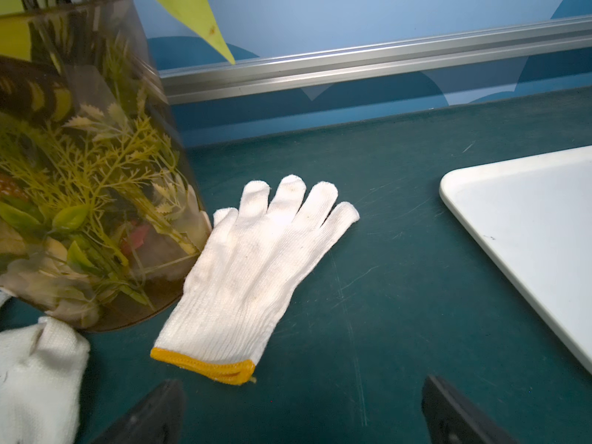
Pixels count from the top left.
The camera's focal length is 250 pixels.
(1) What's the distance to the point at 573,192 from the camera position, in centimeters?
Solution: 22.8 cm
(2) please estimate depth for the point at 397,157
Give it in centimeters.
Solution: 29.4 cm
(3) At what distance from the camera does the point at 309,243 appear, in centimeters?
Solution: 20.9 cm
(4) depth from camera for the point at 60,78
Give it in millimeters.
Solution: 112 mm
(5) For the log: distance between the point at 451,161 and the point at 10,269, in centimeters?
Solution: 37.5 cm
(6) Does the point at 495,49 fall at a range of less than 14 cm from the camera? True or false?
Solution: False
